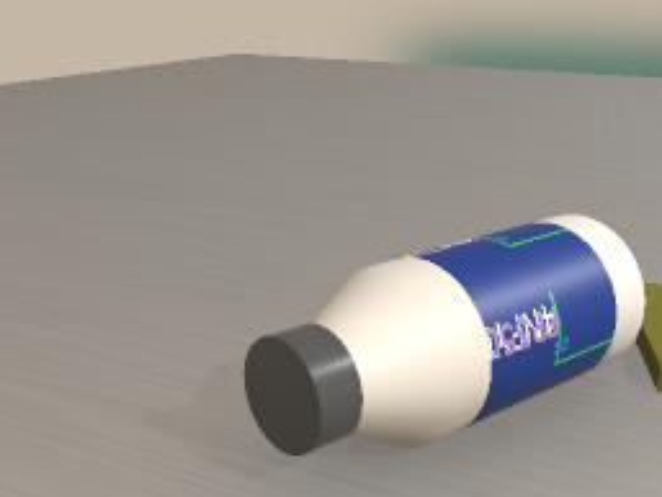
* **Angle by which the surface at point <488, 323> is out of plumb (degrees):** 30
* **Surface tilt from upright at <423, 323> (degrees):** 39
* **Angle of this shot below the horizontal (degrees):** 16
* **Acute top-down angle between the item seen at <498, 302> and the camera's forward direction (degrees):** 49
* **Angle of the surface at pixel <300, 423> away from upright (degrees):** 0
